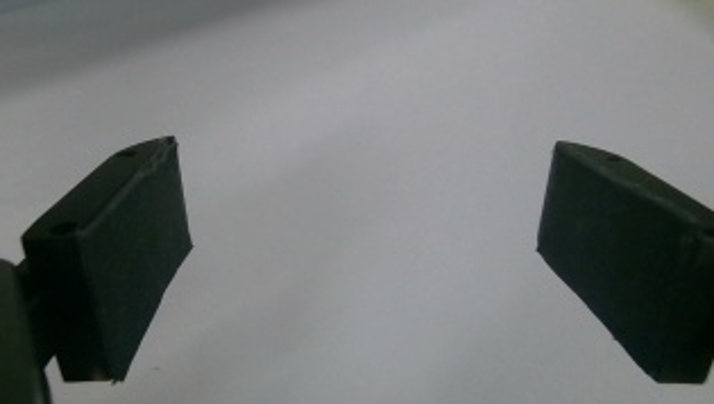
Looking at this photo, is the spot at (674, 21) or the spot at (293, 171) farther from where the picture was taken?
Options: the spot at (674, 21) | the spot at (293, 171)
the spot at (674, 21)
Can you estimate how far the spot at (60, 46) is from the spot at (116, 39)?
Options: 2 centimeters | 1 centimeter
2 centimeters
What's the distance to the spot at (60, 46) from the camera position?
Options: 19 centimeters | 12 centimeters
19 centimeters
Say the depth of the spot at (499, 216).
Options: 22 centimeters | 12 centimeters
22 centimeters
Which is farther out, the spot at (327, 327) or the spot at (230, 32)?
Options: the spot at (327, 327) | the spot at (230, 32)
the spot at (230, 32)
What distance is the spot at (116, 39) from the camera at?
Options: 20 centimeters | 43 centimeters
20 centimeters
Taking depth into account, what's the distance between the spot at (499, 216) and the spot at (327, 327)?
Options: 15 centimeters | 9 centimeters
9 centimeters
